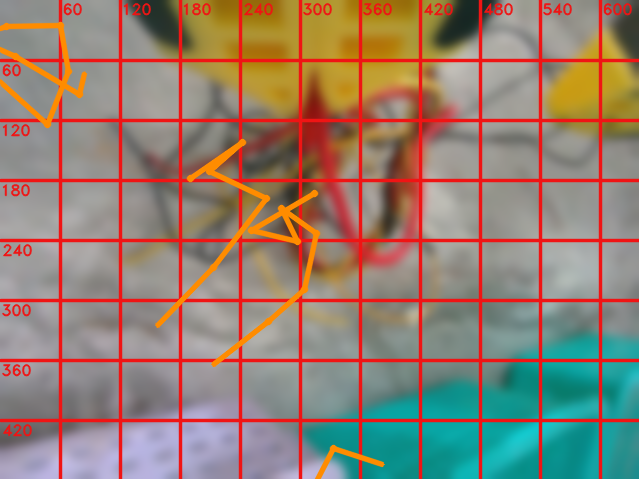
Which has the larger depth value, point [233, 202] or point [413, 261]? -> point [413, 261]
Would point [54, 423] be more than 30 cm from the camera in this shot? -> no
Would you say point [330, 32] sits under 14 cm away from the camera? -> yes
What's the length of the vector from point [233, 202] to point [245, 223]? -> around 1.3 cm
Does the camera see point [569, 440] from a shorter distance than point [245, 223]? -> no
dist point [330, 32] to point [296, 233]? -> around 15.7 cm
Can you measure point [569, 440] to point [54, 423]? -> around 35.2 cm
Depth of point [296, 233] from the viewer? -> around 21.4 cm
